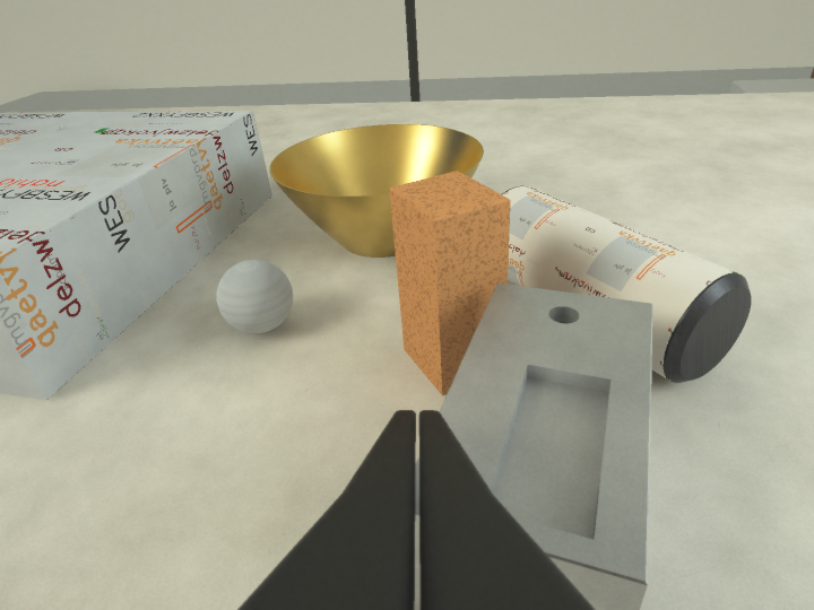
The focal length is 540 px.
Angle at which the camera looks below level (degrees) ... 34 deg
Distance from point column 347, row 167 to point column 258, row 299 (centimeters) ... 17.0cm
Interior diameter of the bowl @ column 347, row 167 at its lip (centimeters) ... 13.6cm
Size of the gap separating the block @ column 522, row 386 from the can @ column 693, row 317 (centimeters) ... 1.3cm
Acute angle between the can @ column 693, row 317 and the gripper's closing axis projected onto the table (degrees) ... 57 deg
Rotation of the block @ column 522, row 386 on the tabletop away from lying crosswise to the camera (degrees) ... 69 deg
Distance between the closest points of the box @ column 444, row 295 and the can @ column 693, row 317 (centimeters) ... 3.6cm
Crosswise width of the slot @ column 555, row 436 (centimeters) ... 2.6cm
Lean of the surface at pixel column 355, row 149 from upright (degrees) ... 30 deg
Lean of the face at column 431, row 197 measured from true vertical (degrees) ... 90 deg
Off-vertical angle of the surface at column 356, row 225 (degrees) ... 33 deg
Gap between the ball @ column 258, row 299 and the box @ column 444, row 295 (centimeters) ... 6.4cm
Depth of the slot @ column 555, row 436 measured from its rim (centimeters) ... 0.5cm
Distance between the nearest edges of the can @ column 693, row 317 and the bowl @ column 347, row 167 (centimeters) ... 2.4cm
